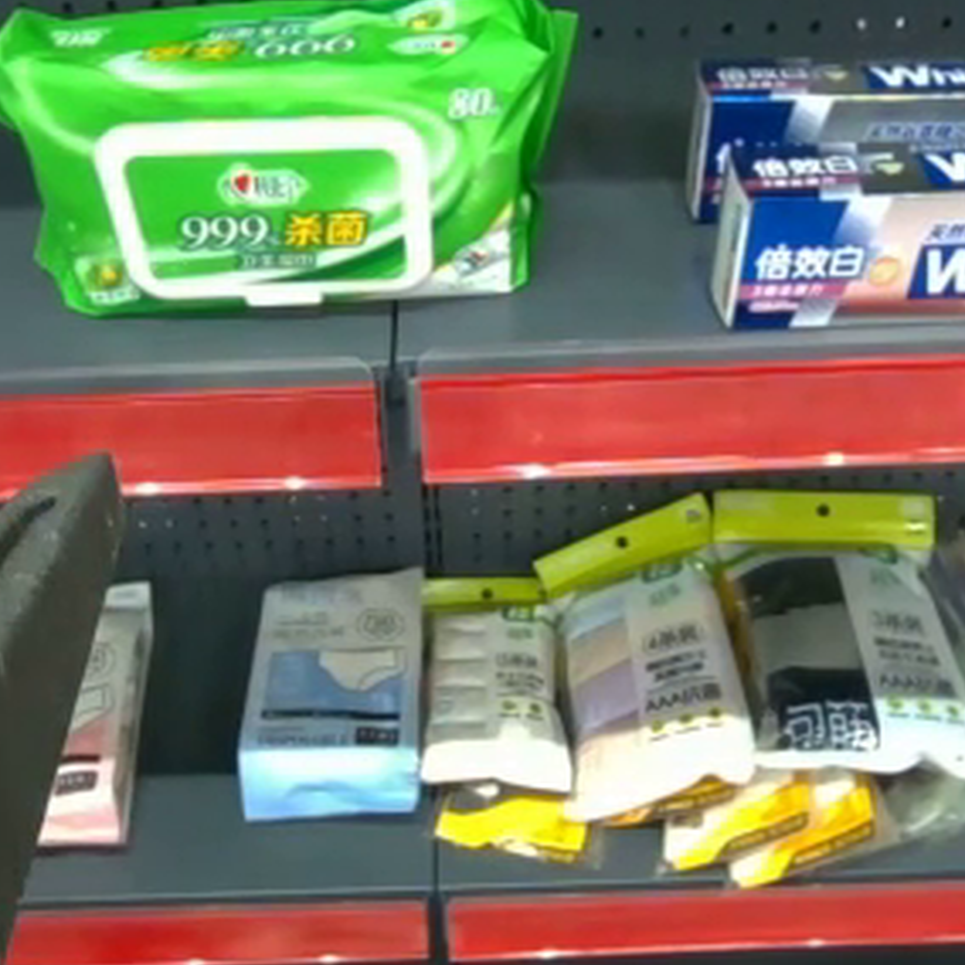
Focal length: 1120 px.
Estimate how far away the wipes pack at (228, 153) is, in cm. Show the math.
Real span: about 18.5 cm
Edges: (30, 167), (546, 133)
Apparent span = sqrt((546 - 30)^2 + (167 - 133)^2) = 517 px
Depth = focal length * real span / apparent span = 1120 * 18.5 / 517 = 40.1 cm
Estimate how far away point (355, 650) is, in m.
0.813
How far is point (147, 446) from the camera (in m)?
0.427
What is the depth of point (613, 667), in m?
0.786
